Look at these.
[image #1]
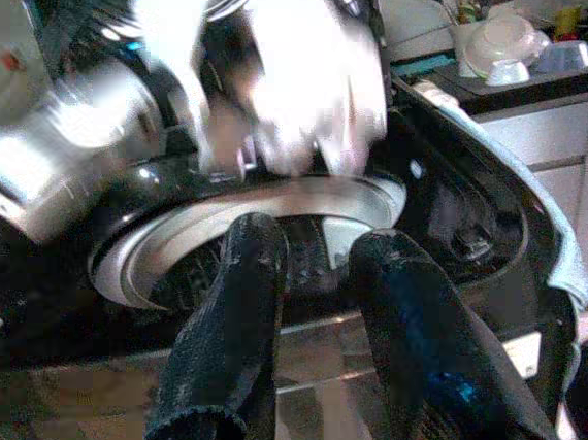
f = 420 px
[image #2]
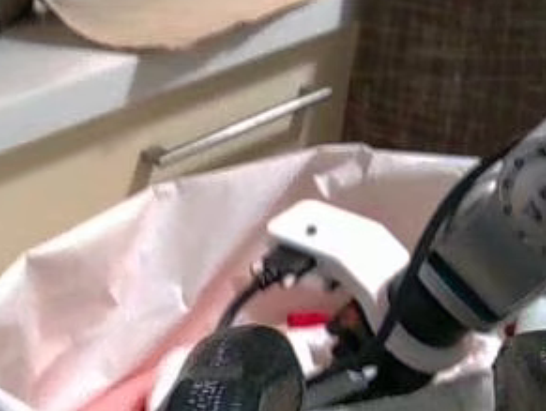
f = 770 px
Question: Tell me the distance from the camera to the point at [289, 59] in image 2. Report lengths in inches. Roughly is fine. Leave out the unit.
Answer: 30

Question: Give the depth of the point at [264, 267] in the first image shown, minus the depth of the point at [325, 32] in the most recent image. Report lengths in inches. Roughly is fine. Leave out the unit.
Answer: -27

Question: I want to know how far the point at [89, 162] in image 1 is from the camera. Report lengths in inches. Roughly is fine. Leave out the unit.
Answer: 10

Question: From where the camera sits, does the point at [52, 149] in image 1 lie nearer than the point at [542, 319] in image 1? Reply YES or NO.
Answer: YES.

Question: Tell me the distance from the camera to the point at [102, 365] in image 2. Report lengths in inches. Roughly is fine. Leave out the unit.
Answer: 20

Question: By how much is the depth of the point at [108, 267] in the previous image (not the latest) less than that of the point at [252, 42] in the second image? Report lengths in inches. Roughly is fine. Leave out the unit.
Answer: 7

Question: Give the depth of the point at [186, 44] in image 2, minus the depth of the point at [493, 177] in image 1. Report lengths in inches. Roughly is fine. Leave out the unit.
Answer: 13

